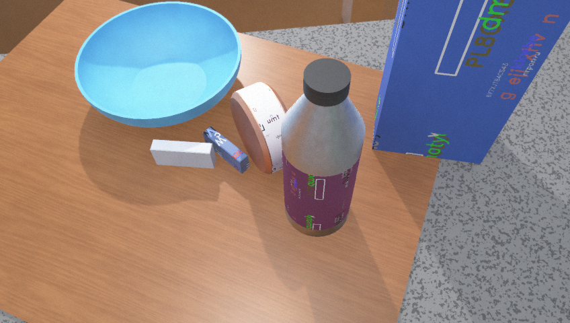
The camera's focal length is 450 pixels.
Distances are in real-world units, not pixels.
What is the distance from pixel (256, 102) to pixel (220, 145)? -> 7.4 cm
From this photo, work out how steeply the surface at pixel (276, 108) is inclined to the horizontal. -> 19°
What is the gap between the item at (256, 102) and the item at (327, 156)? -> 0.6 cm
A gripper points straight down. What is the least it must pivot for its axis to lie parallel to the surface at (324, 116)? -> 27°
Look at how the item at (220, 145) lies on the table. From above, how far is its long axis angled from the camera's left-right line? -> 43°
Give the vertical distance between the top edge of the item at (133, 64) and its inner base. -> 4.6 cm
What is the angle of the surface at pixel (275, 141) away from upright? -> 34°
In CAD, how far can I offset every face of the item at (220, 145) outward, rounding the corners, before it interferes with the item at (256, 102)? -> 0.5 cm
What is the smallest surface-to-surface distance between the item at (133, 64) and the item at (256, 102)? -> 1.8 cm
